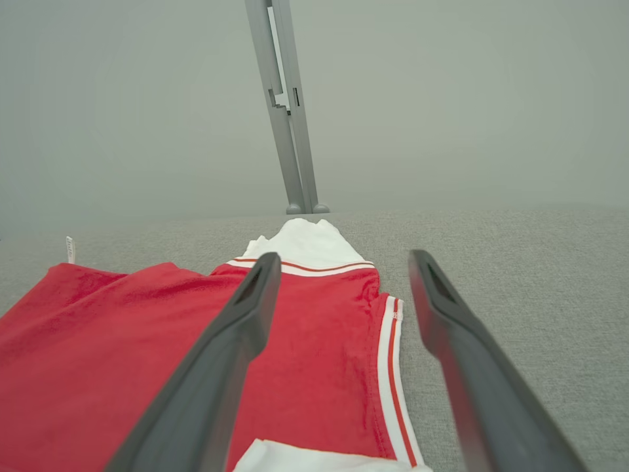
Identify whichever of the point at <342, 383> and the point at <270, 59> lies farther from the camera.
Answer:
point at <270, 59>
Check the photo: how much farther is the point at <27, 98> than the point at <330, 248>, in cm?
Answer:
40.4
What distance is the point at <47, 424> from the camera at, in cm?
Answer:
24.2
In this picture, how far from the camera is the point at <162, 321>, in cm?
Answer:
30.7
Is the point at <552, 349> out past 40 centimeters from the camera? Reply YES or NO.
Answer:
NO
